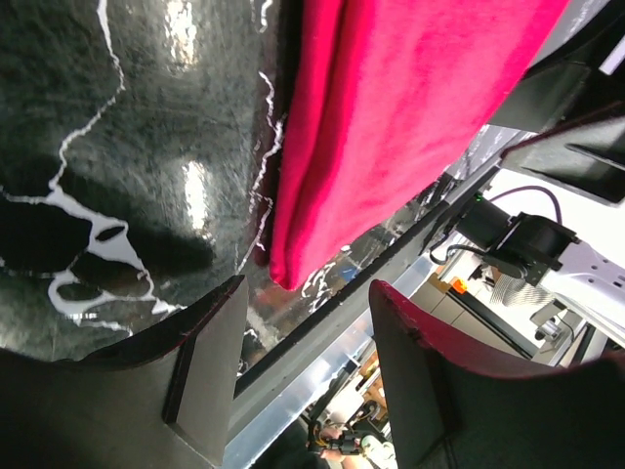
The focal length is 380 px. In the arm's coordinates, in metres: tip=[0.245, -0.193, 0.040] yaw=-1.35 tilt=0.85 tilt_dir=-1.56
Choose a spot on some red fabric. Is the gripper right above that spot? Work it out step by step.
Red fabric: at (402, 78)
Spot straight below the gripper: (257, 242)
Error right in the picture ≈ 0.063 m
Error up in the picture ≈ 0.053 m
Picture right, in the arm's axes = (cos(yaw), sin(yaw)) = (cos(-1.35), sin(-1.35)) = (0.219, -0.976)
Picture up, in the arm's axes = (-sin(yaw), cos(yaw)) = (0.976, 0.219)
Move = error right × picture right + error up × picture up = 0.063 × (0.219, -0.976) + 0.053 × (0.976, 0.219) = (0.066, -0.050) m
Target = tip + move = (0.245, -0.193) + (0.066, -0.050) = (0.311, -0.243) m
Distance to move = √(0.066² + (-0.050)²) = 0.083 m
Lined up (within 0.02 m)? 0.083 ≥ 0.02, so no
